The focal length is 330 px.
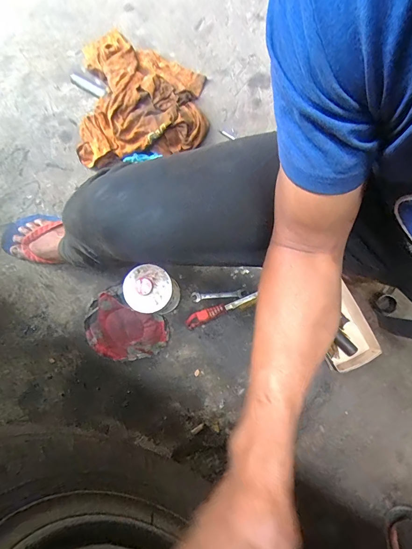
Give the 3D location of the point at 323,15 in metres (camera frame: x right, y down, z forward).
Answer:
(0.068, -0.150, 0.190)

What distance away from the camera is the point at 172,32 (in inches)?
33.33

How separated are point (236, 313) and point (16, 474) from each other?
483 mm

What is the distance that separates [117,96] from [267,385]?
73.5cm

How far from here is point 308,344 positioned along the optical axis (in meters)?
0.315

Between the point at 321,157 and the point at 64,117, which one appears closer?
the point at 321,157

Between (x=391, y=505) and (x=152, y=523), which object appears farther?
(x=391, y=505)

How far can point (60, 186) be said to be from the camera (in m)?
0.807

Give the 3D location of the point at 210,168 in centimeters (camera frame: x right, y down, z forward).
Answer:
(0.5, -10.6, 32.8)

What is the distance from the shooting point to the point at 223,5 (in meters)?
0.851

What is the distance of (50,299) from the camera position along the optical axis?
760 mm

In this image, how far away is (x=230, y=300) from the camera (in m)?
0.750

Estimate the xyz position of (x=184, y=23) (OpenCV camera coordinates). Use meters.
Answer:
(-0.055, -0.649, 0.849)

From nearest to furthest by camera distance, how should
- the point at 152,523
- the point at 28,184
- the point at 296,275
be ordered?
the point at 296,275
the point at 152,523
the point at 28,184

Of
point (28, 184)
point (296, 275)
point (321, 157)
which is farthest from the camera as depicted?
point (28, 184)

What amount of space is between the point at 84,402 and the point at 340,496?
1.882ft

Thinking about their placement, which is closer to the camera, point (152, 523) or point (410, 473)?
point (152, 523)

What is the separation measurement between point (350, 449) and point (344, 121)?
27.54 inches

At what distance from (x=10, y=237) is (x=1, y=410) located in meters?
0.386

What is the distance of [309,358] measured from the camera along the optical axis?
1.019ft

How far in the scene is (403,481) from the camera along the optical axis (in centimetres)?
68.7

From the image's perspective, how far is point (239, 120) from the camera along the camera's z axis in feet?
2.674

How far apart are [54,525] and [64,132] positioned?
0.794m
